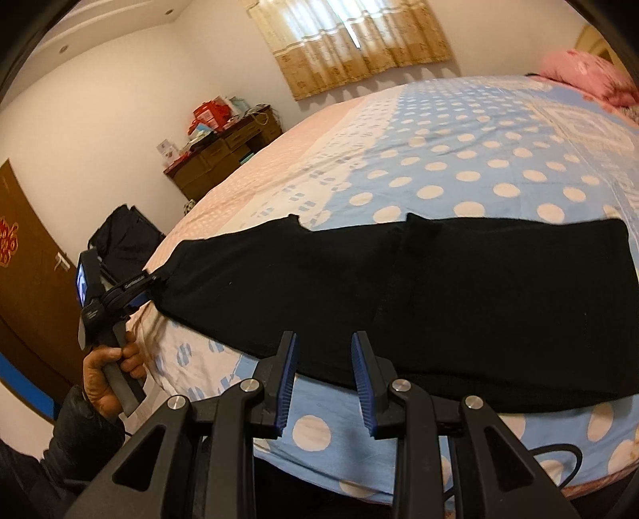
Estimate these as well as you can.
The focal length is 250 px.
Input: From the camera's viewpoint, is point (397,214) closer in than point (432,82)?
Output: Yes.
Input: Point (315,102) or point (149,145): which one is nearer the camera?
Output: Point (149,145).
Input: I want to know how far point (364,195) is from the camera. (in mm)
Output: 301 mm.
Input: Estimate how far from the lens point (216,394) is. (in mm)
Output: 202 mm.
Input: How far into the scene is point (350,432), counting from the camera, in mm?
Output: 145 mm.
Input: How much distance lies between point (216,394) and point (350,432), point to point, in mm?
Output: 134 mm.
